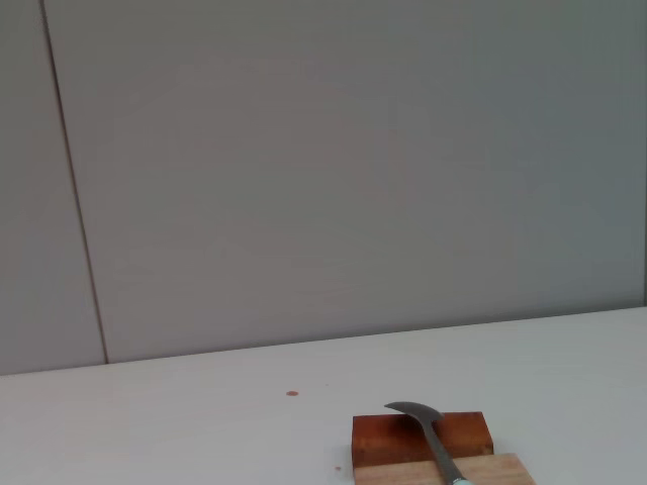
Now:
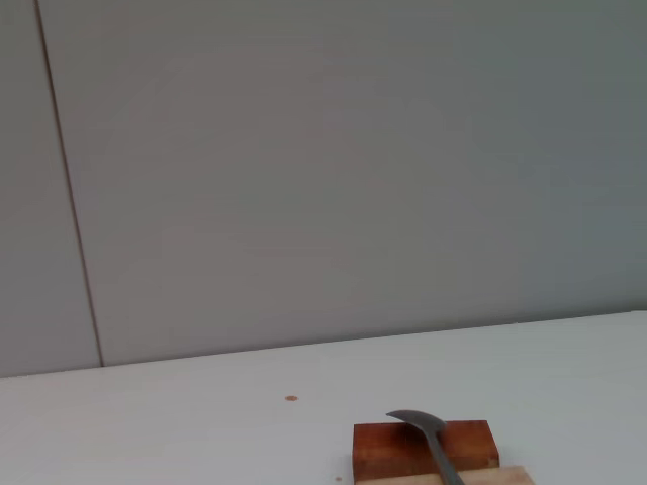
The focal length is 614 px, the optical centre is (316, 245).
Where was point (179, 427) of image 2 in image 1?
[183, 421]
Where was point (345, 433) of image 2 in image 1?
[344, 426]
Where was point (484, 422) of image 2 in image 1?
[479, 414]
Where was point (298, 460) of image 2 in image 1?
[299, 451]
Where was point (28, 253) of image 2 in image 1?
[33, 253]
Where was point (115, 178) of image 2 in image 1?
[118, 179]
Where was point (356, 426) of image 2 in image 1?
[355, 418]
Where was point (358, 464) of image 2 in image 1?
[357, 453]
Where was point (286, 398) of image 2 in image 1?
[287, 393]
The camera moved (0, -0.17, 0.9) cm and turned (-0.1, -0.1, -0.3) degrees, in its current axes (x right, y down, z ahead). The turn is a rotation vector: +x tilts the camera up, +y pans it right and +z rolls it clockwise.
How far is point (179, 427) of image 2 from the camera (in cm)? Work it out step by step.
Same point in image 1: (183, 421)
Lens distortion: small
Corrected for the turn = (183, 421) rotated by (0.1, 0.1, 0.3) degrees = (183, 419)
Disparity in y = 419 − 427 = -8 px, too small to triangulate
Depth ≈ 33.7 cm
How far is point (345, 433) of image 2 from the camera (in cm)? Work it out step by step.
Same point in image 1: (344, 426)
Lens distortion: small
Corrected for the turn = (344, 426) rotated by (0.1, 0.1, 0.3) degrees = (344, 425)
Disparity in y = 425 − 433 = -8 px, too small to triangulate
Depth ≈ 31.3 cm
